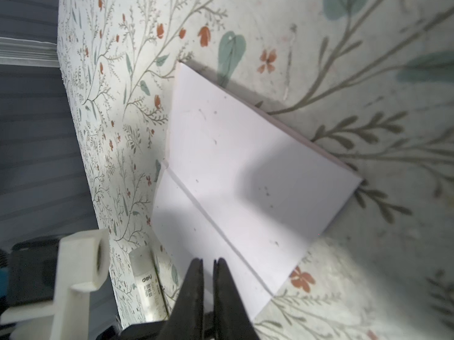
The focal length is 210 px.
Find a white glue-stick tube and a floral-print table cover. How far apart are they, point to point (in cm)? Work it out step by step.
White glue-stick tube: at (154, 311), depth ≈ 24.5 cm
Floral-print table cover: at (373, 58), depth ≈ 6.9 cm
Gap in the image plane ≈ 23.8 cm
Depth gap = 24.5 − 6.9 = 17.6 cm
Straight-line distance = √(gap in the image plane² + depth gap²) = √(23.8² + 17.6²) = 29.6 cm
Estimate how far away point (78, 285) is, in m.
0.12
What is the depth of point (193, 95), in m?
0.14
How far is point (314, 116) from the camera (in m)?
0.09
